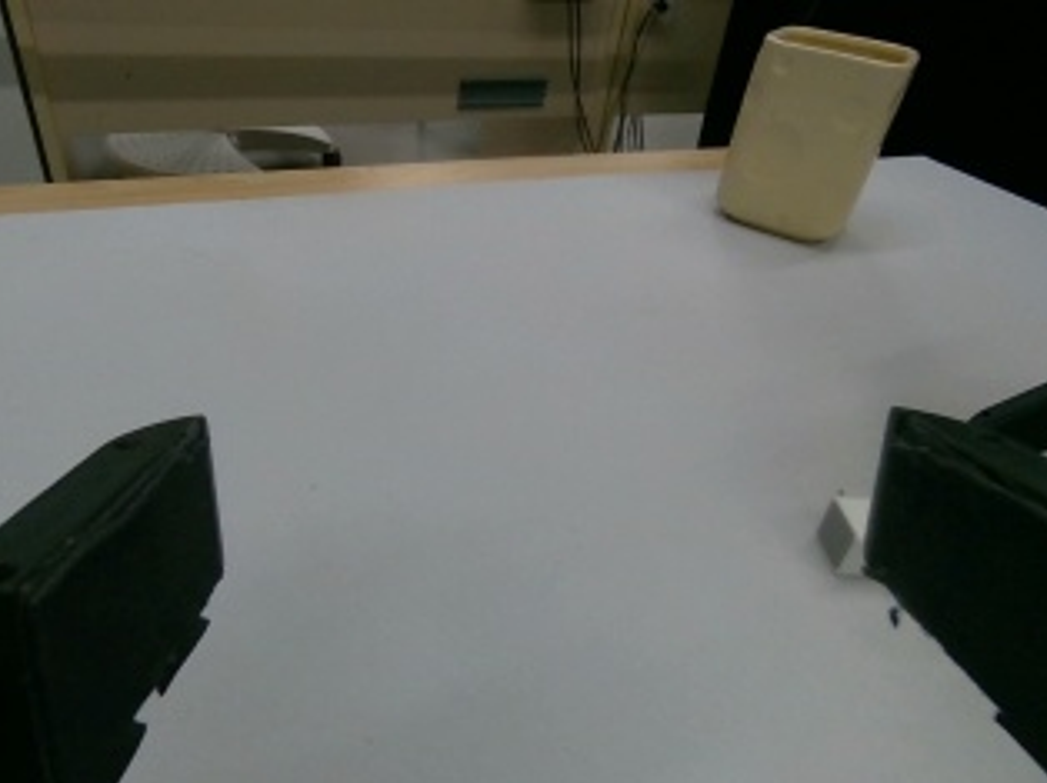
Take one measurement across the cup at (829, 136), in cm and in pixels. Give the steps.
True span: about 8.2 cm
Edge pixels: (743, 108), (879, 153)
Span in the image = sqrt((879 - 743)^2 + (153 - 108)^2) = 143 px
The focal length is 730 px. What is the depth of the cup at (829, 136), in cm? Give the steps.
Distance from the camera = focal length * true span / span in the image = 730 * 8.2 / 143 = 41.9 cm
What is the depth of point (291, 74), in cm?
139.5
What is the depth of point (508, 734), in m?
0.18
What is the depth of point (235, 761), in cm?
17.3
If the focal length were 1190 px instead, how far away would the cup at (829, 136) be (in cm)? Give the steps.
Distance from the camera = focal length * true span / span in the image = 1190 * 8.2 / 143 = 68.2 cm
